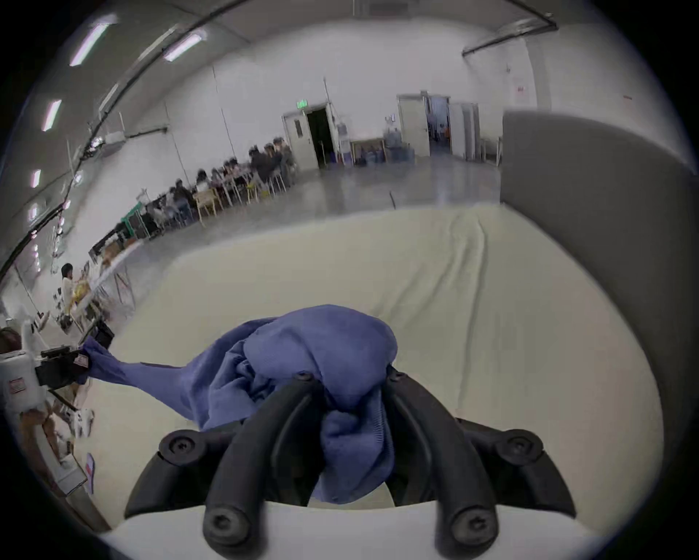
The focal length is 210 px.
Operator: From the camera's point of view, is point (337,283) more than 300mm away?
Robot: Yes
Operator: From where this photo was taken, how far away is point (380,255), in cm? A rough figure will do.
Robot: About 64cm
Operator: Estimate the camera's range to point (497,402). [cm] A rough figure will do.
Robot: About 25cm
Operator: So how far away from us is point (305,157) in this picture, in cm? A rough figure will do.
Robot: About 588cm
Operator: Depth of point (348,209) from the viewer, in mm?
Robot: About 2524mm
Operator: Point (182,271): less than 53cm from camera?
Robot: No
